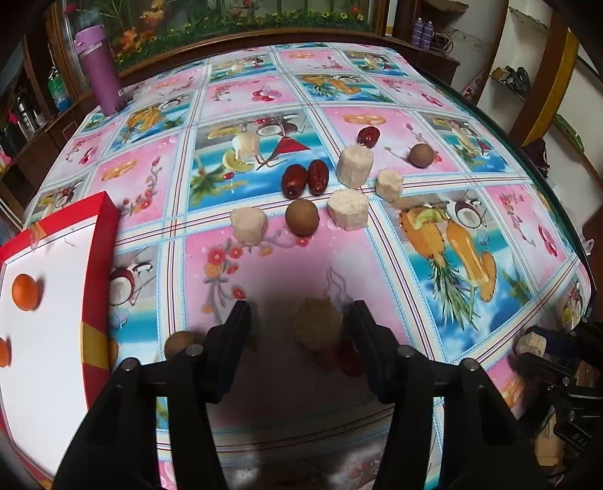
Input: Is the surface at (394,104) farther from the camera than the surface at (309,174), or is it the other way around?
Output: surface at (394,104)
Input: How far is the surface at (172,210) from where the picture was taken? Answer in centimeters. Leave out the unit.
Output: 16
Input: Which object has the greater depth, the surface at (417,234) or the surface at (241,377)?
Output: surface at (417,234)
